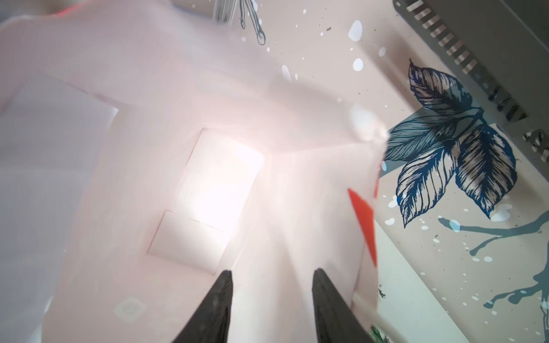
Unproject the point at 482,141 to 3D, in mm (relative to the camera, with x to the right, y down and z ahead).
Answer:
(382, -47, 351)

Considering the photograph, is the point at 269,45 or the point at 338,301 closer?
the point at 338,301

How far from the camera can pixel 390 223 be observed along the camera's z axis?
54.0 centimetres

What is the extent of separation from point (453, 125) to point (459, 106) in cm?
3.4

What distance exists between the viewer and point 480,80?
215 mm

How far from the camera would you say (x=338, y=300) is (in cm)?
7.2

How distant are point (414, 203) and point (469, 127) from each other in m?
0.195

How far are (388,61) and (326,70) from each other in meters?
0.139

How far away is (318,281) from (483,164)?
472mm

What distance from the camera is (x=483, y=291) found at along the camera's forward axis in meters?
0.454

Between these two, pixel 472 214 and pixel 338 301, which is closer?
pixel 338 301

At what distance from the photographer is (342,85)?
470 mm

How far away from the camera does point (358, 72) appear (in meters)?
0.436

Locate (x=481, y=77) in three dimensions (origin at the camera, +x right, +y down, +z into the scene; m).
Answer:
(0.231, -0.095, 0.214)

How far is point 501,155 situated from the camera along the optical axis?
1.127 feet

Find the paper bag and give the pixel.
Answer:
(119, 148)

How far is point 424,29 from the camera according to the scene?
23.5 centimetres

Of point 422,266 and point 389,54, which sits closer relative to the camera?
point 389,54
